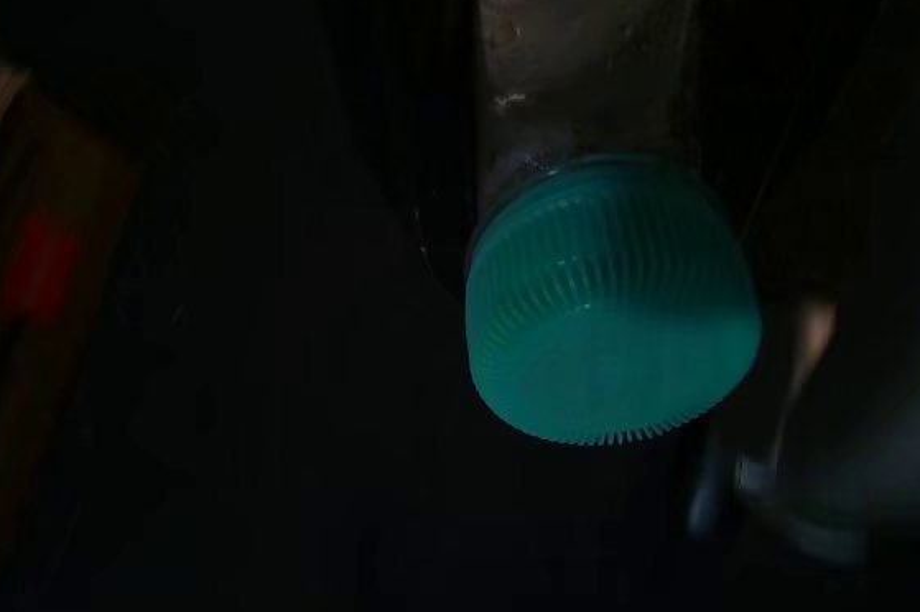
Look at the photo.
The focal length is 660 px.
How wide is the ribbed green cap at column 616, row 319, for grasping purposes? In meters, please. Just about 0.030m.
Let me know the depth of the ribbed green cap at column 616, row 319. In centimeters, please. Looks like 6.3cm.
